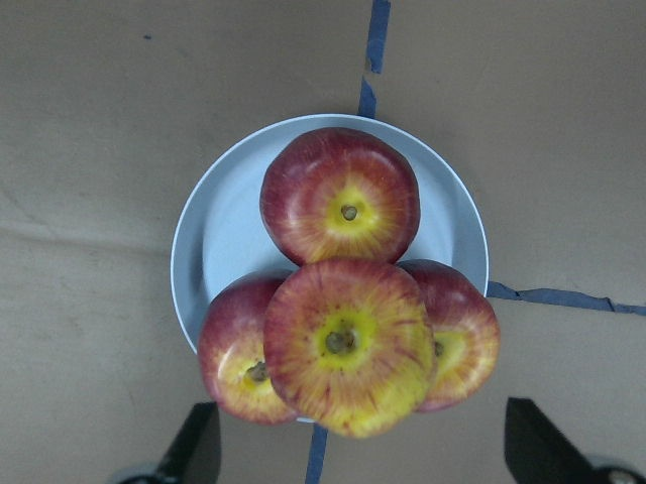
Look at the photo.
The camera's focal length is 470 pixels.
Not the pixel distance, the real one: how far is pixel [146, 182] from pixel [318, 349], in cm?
16.7 centimeters.
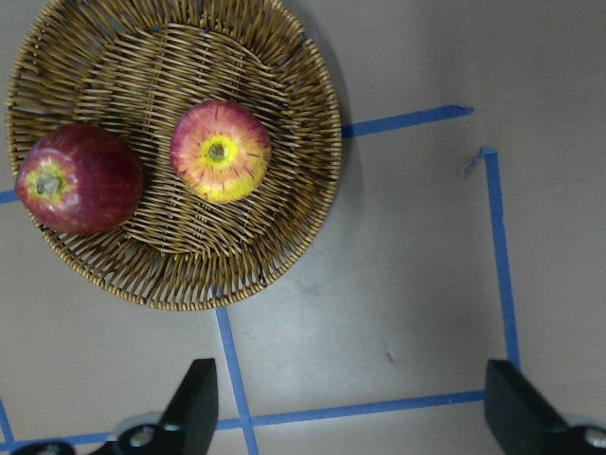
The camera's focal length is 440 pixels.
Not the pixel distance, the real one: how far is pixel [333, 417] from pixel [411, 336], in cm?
10.5 centimeters.
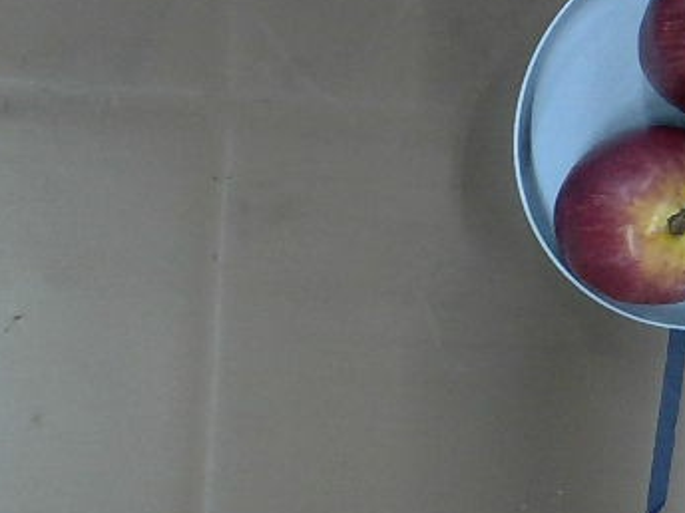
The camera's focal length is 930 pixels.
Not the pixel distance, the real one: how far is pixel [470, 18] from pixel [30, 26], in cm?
20.7 centimeters.
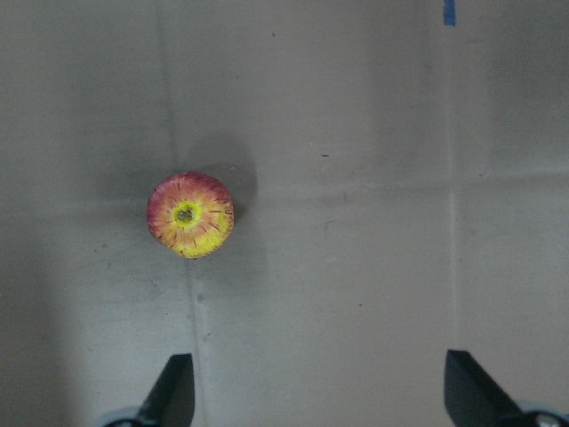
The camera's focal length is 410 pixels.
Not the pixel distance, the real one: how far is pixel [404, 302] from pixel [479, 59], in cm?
22.6 centimeters.
